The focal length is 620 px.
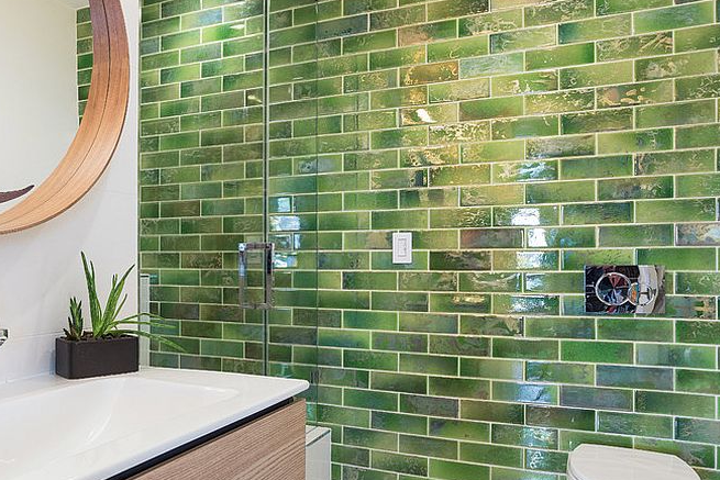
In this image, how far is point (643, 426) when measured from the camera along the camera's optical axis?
7.54 feet

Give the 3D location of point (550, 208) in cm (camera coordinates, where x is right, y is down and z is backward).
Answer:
(71, -12, -241)

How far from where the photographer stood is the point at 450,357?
2527 millimetres

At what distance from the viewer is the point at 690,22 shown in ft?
7.47

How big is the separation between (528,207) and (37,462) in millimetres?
1893

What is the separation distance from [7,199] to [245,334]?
116 centimetres

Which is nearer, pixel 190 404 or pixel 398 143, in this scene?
pixel 190 404

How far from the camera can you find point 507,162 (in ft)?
8.05

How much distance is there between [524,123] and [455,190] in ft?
1.18

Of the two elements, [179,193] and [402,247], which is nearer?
[179,193]

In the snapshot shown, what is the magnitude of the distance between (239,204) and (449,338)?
3.27 feet

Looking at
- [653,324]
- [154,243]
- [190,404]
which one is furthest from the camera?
[653,324]

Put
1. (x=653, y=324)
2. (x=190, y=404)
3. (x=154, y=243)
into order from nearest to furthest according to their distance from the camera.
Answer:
(x=190, y=404) → (x=154, y=243) → (x=653, y=324)

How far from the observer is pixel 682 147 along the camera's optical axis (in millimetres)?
2279

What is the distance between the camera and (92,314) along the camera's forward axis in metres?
1.45

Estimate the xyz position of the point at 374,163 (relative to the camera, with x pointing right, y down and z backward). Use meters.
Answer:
(0.06, -0.33, -2.66)

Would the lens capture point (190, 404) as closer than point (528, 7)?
Yes

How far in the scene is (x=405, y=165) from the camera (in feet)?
8.56

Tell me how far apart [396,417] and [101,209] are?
5.13 feet

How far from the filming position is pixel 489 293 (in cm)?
248

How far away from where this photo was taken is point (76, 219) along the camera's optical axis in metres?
1.47

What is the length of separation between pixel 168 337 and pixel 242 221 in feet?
1.79

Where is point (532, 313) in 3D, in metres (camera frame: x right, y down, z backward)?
(0.65, 0.28, -2.42)
